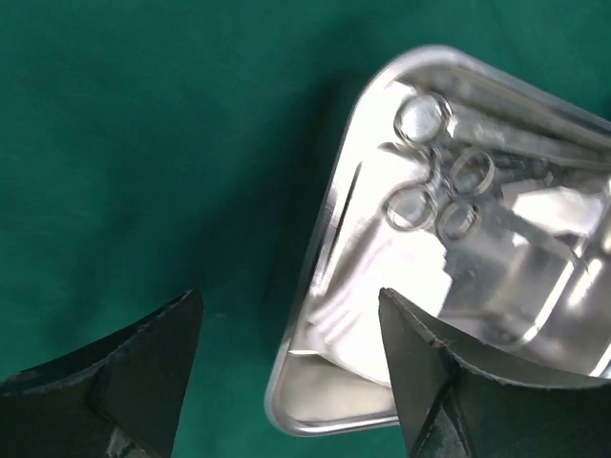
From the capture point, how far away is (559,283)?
0.851ft

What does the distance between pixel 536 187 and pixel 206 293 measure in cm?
19.0

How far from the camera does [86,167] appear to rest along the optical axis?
0.13 m

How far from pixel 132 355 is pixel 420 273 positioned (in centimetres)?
15.0

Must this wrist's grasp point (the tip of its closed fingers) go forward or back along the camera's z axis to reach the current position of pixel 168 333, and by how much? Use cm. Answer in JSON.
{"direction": "back", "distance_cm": 3.8}

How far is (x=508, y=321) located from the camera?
0.25m

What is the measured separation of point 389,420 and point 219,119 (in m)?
0.18

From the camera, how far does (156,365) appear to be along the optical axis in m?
0.10

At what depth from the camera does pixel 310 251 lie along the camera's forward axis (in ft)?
0.57

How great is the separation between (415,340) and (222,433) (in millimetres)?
154

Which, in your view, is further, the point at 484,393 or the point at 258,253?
the point at 258,253

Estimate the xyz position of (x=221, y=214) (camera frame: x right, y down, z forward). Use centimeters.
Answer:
(-3.7, -0.7, 15.3)

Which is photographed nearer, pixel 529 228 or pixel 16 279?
pixel 16 279

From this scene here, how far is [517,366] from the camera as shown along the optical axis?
0.241 ft

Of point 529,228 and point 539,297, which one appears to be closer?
point 529,228

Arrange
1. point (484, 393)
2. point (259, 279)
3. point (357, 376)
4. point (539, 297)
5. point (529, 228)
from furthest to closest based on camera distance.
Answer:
point (539, 297) → point (529, 228) → point (357, 376) → point (259, 279) → point (484, 393)

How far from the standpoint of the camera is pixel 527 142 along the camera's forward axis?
0.20 m

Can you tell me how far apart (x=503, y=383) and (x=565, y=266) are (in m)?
0.24

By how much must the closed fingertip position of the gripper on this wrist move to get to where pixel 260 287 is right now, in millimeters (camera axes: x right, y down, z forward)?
(-16, 2, 26)

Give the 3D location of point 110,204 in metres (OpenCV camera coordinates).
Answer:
(-0.073, -0.010, 0.134)

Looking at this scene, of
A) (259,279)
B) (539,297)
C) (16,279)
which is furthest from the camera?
(539,297)

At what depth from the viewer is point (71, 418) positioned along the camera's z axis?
64mm

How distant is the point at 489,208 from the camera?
0.679 feet

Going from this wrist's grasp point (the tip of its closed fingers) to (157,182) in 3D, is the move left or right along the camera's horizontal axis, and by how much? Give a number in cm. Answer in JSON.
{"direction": "left", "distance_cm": 4.9}

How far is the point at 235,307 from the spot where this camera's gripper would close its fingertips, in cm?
3.9

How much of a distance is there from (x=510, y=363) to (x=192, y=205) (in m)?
0.12

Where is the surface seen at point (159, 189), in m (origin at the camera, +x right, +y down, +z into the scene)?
(-0.057, -0.016, 0.139)
